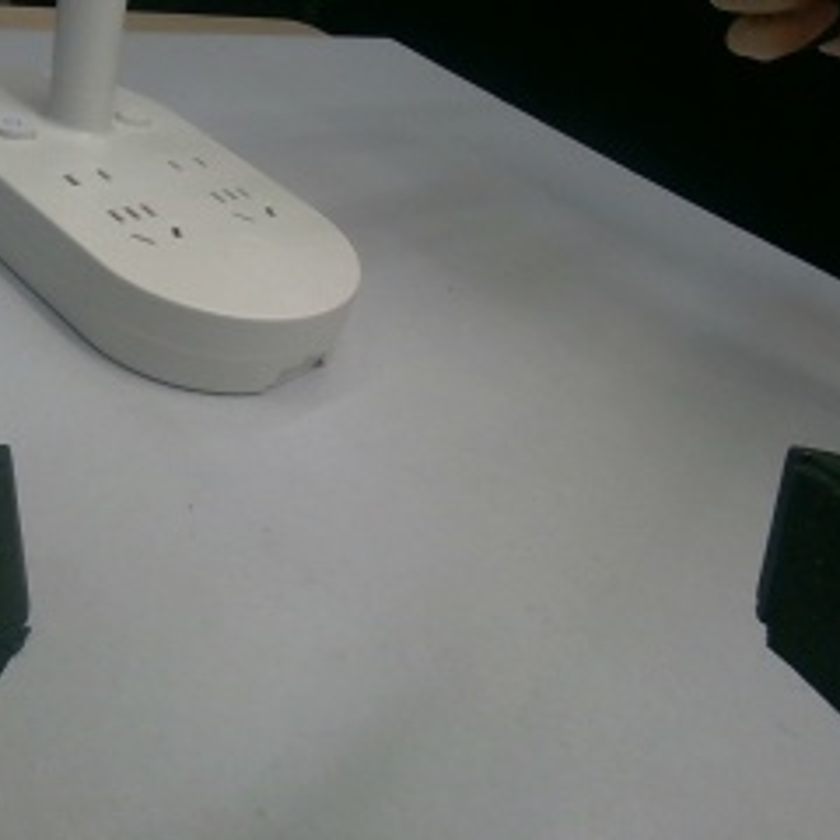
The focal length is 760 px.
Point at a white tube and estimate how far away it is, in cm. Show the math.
Pixel: (92, 96)
Opposite edges: (55, 61), (118, 67)
Size in the image = √((118 − 55)² + (67 − 61)²) = 63 px
Physical size ≈ 2.1 cm
Depth = focal length × physical size / size in the image = 760 × 2.1 / 63 = 25.3 cm
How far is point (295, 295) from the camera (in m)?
0.235
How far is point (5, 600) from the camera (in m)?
0.086
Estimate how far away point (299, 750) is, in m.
0.160
